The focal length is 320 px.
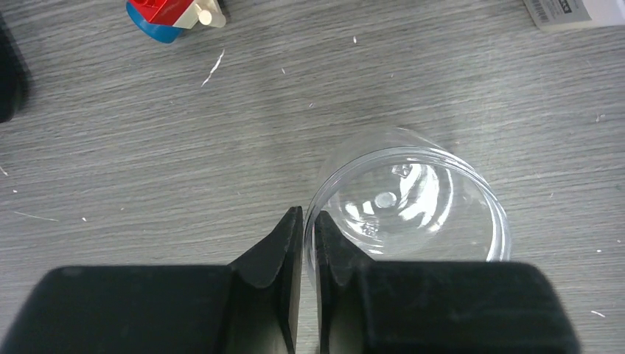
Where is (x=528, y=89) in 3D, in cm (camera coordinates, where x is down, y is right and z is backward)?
(-4.8, 11.7, -17.0)

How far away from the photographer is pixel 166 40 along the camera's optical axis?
170 millimetres

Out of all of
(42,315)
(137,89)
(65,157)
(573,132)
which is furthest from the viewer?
(65,157)

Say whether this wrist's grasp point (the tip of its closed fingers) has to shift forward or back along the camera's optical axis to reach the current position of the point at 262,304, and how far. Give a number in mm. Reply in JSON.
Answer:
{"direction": "back", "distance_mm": 97}

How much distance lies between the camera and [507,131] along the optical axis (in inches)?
7.04

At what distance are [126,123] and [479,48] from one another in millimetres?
216

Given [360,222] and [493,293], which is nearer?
[493,293]

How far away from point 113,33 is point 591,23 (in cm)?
23.7

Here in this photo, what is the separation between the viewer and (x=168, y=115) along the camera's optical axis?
0.662 feet

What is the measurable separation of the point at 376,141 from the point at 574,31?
11.1 cm

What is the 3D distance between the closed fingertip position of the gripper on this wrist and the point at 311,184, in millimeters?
59

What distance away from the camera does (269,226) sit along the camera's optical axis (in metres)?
0.222

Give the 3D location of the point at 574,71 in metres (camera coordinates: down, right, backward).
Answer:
(-0.056, 0.137, -0.164)

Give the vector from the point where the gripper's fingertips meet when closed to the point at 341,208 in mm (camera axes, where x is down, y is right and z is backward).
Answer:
(0, 21, -50)

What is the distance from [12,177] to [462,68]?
0.318 m

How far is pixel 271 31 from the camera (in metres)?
0.176

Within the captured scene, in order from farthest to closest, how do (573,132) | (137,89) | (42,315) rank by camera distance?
(137,89) → (573,132) → (42,315)

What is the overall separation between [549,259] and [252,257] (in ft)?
0.682

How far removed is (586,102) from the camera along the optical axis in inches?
6.62

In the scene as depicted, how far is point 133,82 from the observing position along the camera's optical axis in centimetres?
19.7

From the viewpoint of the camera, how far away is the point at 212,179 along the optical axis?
0.704 feet

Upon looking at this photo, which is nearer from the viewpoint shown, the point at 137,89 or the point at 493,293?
the point at 493,293

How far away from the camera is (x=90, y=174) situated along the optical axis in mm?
226

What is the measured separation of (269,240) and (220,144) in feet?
0.387

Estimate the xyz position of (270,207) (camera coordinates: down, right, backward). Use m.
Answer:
(0.019, -0.029, -0.217)

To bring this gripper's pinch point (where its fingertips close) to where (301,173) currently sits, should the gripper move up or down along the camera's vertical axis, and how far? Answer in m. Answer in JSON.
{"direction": "up", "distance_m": 0.021}

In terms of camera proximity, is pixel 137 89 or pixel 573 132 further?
pixel 137 89
